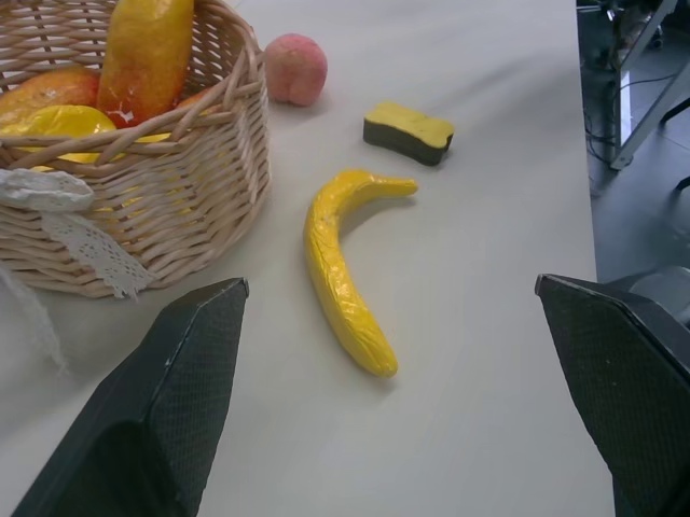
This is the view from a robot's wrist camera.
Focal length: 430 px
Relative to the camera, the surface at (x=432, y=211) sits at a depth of 314 mm.
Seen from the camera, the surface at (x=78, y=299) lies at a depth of 241 mm.
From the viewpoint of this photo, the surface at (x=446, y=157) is 353 mm away.
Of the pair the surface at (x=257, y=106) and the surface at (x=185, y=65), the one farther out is the surface at (x=185, y=65).
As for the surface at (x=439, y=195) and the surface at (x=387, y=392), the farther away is the surface at (x=439, y=195).
